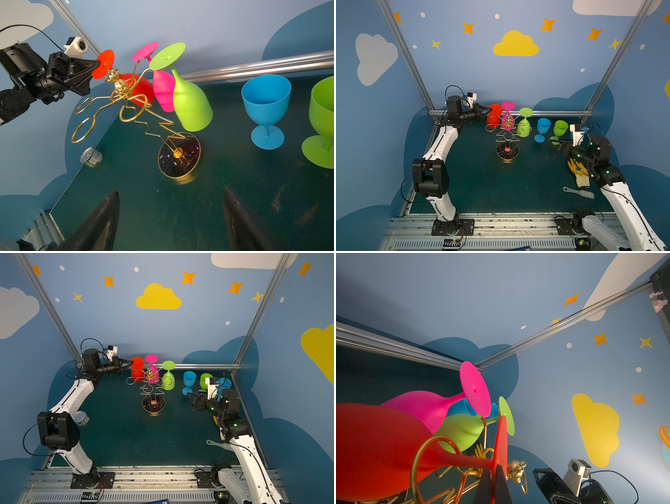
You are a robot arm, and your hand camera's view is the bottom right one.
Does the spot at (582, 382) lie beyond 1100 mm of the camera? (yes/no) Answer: no
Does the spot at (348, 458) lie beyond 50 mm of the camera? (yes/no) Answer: yes
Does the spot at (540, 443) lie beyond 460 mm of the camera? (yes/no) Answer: yes
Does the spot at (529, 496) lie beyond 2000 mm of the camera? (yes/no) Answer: no
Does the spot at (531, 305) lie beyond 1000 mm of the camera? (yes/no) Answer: no
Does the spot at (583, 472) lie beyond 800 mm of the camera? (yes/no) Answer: no
